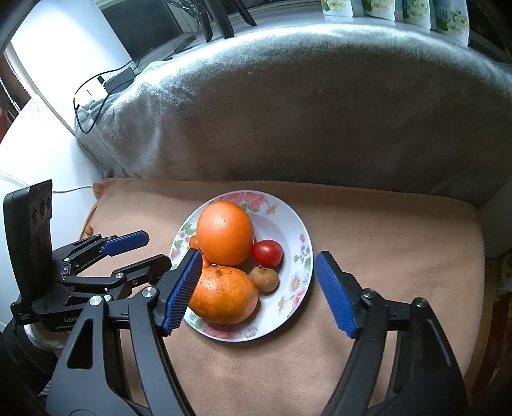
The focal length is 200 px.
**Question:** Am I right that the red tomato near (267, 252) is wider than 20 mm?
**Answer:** Yes.

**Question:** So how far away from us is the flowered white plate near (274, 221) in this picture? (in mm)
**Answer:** Approx. 227 mm.

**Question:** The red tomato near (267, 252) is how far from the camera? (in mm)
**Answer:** Approx. 199 mm.

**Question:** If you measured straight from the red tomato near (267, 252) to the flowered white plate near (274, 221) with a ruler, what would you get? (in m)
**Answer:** Approx. 0.041 m.

